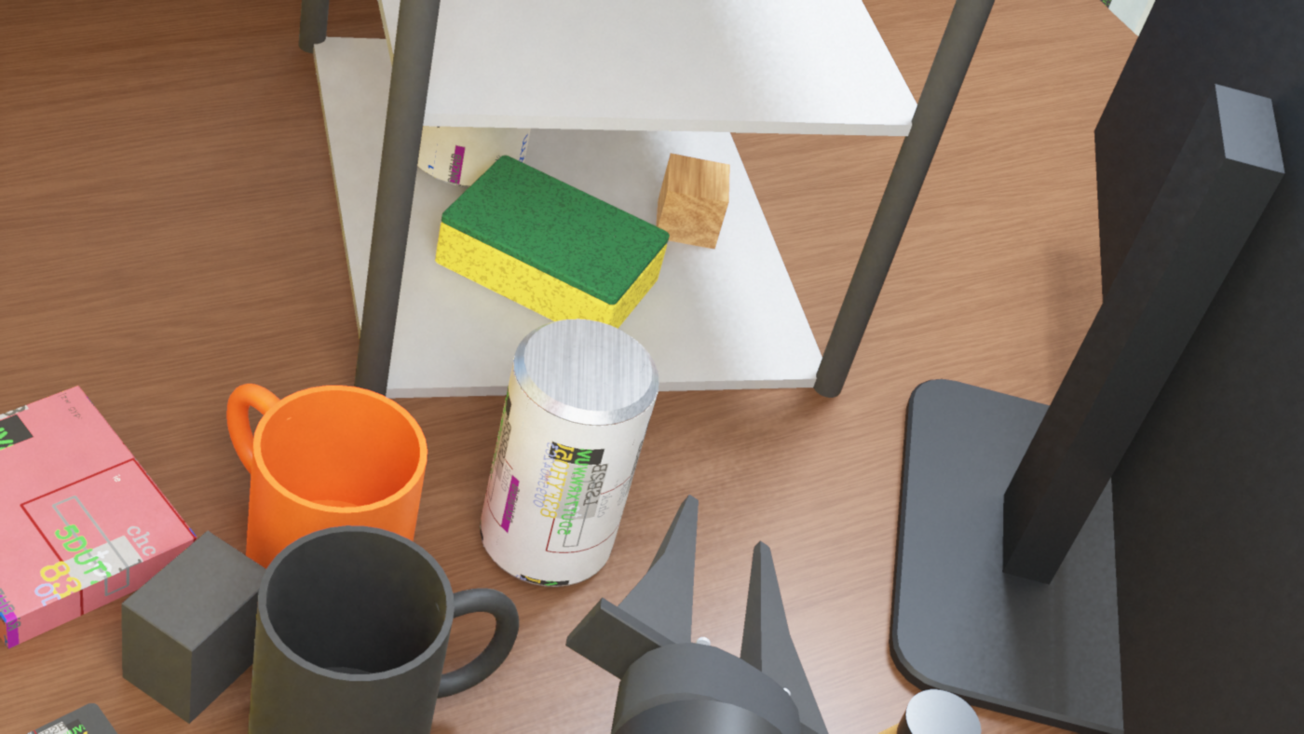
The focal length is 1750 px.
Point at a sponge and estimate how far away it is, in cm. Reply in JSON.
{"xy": [550, 245], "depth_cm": 95.4}
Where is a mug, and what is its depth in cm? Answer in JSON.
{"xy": [362, 628], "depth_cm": 76.1}
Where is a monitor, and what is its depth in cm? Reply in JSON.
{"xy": [1144, 419], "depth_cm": 81.5}
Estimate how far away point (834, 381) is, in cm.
96.8
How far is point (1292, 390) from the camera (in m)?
0.648
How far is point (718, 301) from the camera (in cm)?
100.5
